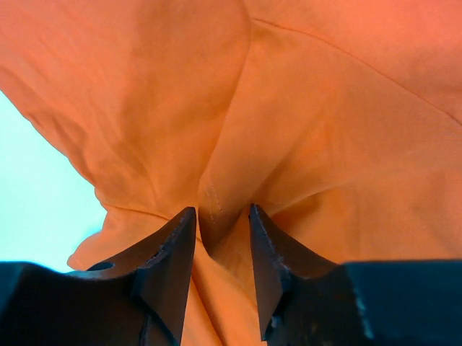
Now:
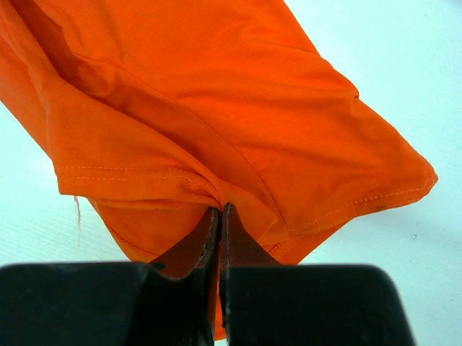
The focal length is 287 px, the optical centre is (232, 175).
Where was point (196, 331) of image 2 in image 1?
on the gripper
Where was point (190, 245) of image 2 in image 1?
on the gripper
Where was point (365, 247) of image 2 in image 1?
out of view
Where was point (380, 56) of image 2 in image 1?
out of view
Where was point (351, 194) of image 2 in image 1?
out of view
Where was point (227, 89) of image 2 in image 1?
out of view
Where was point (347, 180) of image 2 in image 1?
out of view
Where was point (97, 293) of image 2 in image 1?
on the gripper
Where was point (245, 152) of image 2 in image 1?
out of view
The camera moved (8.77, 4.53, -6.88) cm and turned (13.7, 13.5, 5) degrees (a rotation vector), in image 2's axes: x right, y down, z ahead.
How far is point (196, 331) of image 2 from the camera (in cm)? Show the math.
In image 1: it moves with the camera, so can't triangulate
Estimated depth ≈ 6.5 cm
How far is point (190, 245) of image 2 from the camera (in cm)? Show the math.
In image 1: it moves with the camera, so can't triangulate
Estimated depth ≈ 9.2 cm
